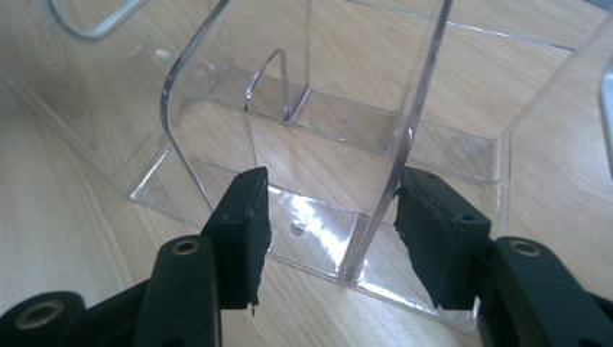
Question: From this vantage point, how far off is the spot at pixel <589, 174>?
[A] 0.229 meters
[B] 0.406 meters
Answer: A

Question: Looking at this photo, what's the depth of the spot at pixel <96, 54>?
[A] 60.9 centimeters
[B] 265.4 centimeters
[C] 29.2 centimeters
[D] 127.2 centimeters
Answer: C

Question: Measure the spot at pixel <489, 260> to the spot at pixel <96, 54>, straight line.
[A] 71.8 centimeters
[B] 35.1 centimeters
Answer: B

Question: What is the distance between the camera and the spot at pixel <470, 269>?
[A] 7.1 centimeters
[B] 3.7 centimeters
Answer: A

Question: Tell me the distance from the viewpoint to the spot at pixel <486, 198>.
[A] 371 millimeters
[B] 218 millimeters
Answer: B

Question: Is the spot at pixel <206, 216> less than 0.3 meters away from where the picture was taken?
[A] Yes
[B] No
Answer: A

